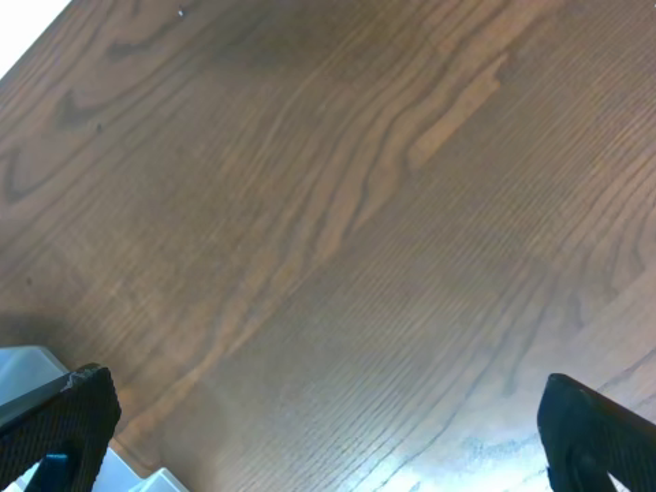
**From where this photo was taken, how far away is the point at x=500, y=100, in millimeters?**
361

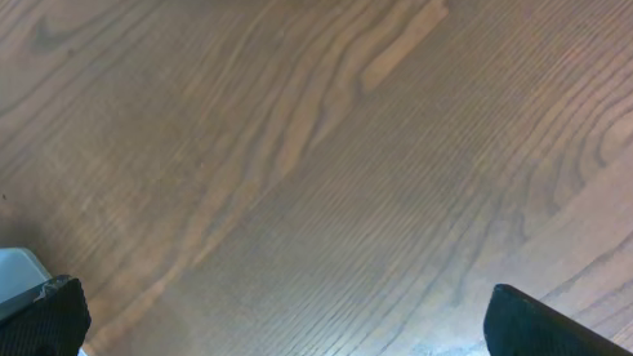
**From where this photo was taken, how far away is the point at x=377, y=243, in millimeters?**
368

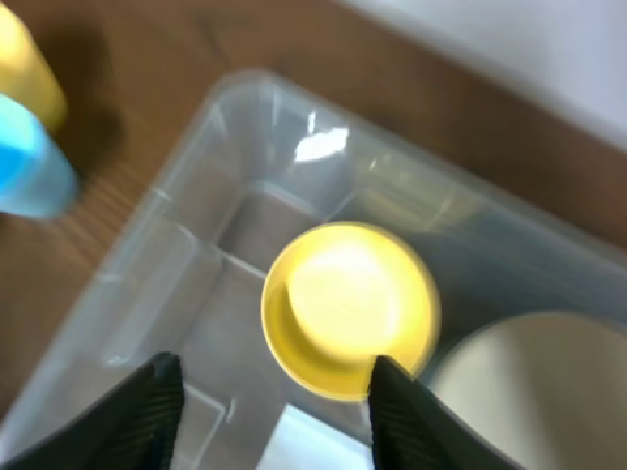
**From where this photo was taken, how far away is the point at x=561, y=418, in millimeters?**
251

